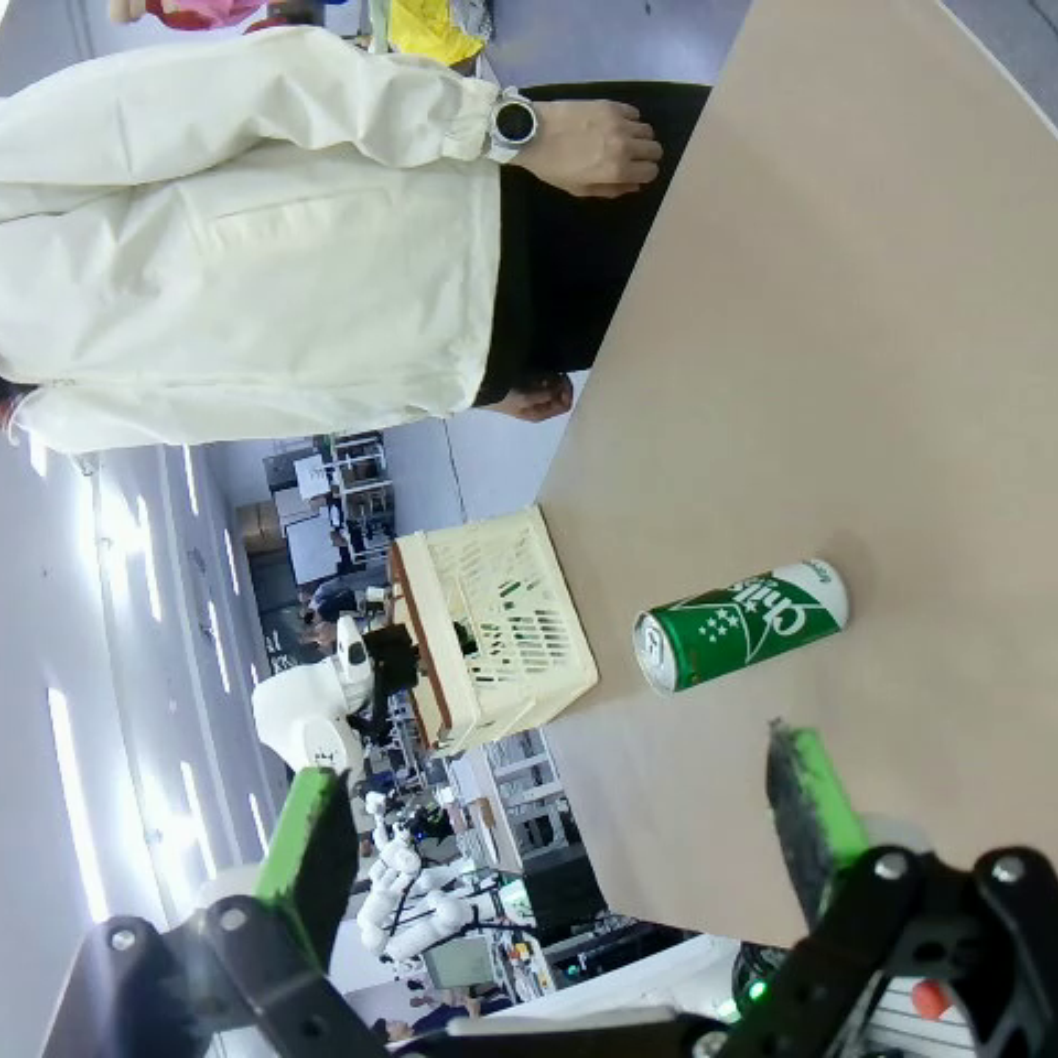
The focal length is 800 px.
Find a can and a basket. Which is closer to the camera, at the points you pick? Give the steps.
Can: at (693, 640), depth ≈ 45.0 cm
Basket: at (488, 578), depth ≈ 100.3 cm
Comparison: 45.0 < 100.3
Answer: can
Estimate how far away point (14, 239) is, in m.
0.556
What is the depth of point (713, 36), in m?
1.722
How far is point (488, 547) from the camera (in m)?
1.018
